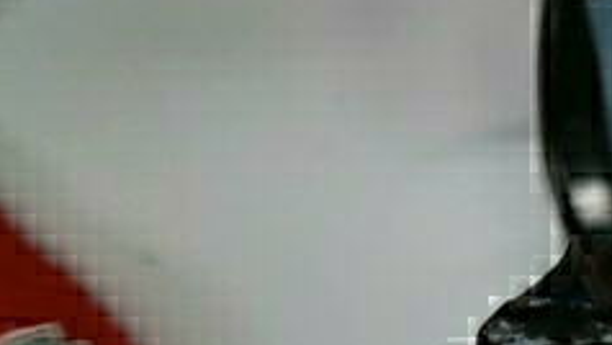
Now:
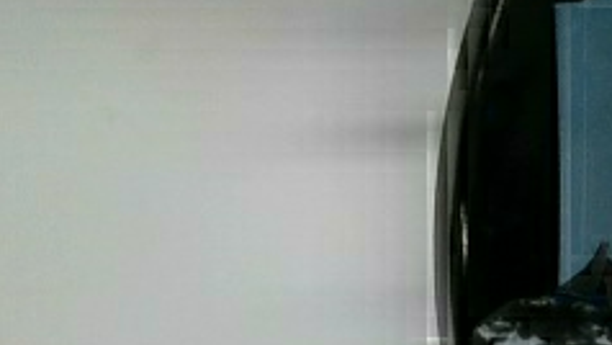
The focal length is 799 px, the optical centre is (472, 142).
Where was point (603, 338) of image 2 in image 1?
on the gripper
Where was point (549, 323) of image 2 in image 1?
on the gripper
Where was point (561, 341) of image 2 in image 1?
on the gripper
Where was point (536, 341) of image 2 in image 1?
on the gripper
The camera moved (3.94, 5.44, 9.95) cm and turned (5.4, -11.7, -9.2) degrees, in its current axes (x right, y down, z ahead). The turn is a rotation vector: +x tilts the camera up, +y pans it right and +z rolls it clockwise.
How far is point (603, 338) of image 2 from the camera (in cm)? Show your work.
Match in image 1: it moves with the camera, so can't triangulate
Estimated depth ≈ 12.2 cm
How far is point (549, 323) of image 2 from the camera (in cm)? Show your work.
Match in image 1: it moves with the camera, so can't triangulate
Estimated depth ≈ 12.8 cm
